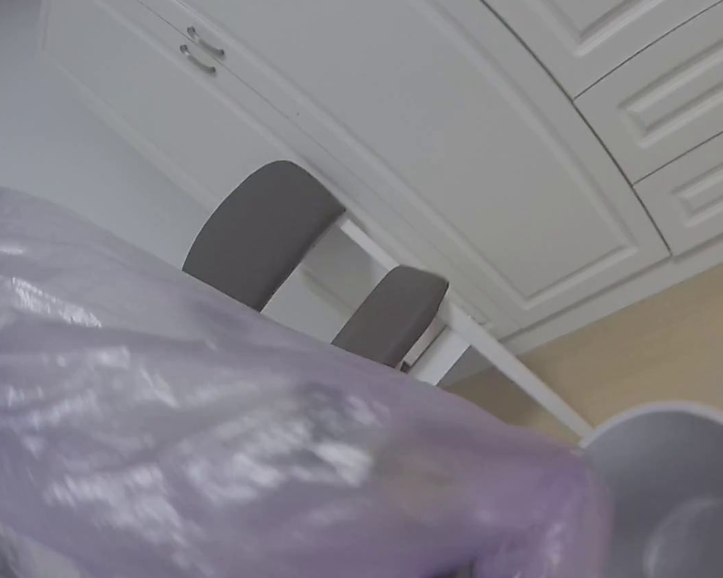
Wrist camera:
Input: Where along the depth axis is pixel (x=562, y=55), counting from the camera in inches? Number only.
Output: 17
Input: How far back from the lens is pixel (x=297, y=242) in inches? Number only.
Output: 30
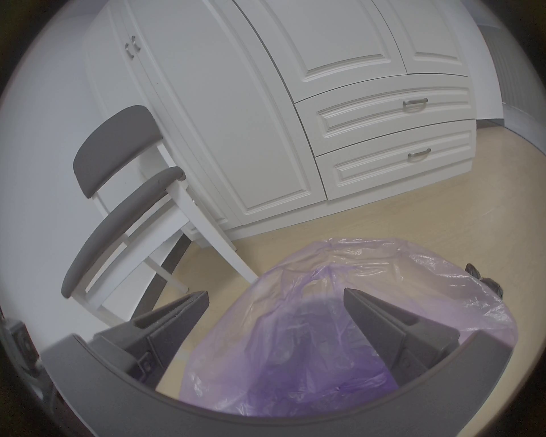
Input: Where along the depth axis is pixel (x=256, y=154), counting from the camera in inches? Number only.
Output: 19
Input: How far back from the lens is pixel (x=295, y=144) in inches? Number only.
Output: 18
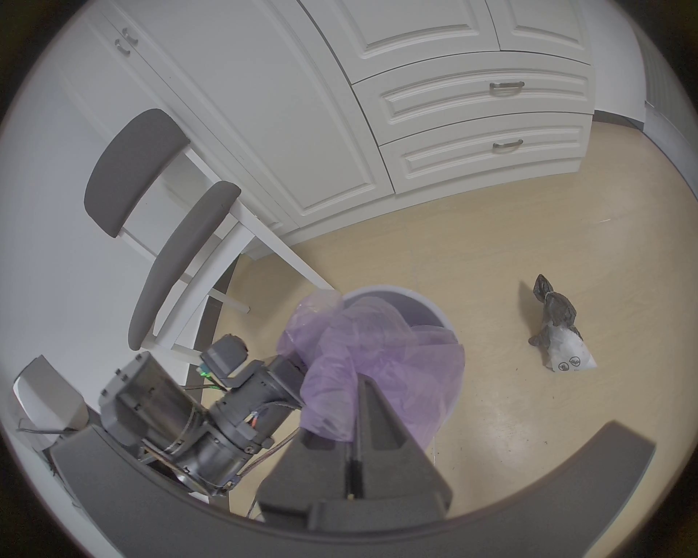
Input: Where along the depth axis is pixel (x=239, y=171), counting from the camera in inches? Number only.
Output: 20
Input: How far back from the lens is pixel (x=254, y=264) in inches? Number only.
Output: 38
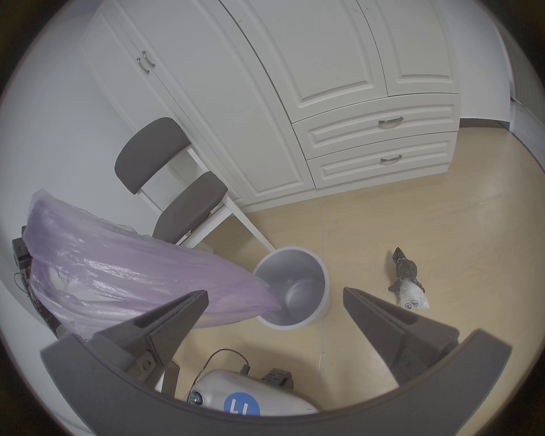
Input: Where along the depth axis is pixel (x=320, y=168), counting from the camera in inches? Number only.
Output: 27
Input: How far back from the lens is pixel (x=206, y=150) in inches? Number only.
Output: 27
